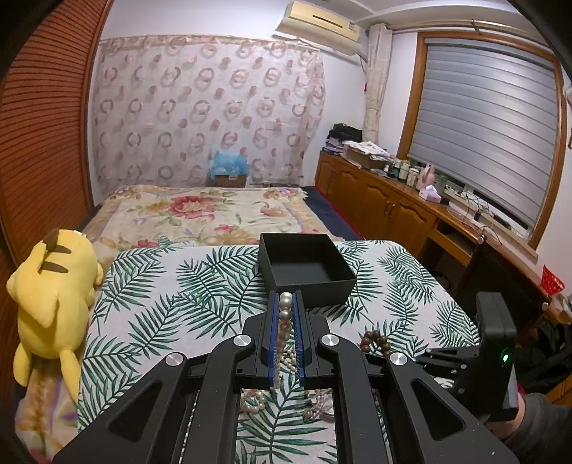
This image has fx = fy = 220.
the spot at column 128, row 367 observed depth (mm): 182
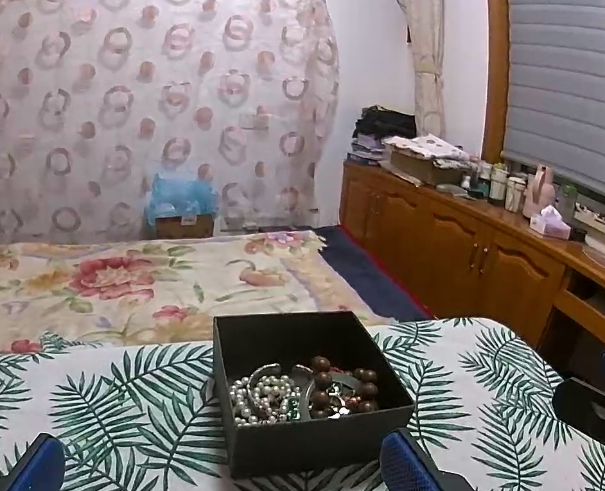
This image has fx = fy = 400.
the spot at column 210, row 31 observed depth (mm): 1877
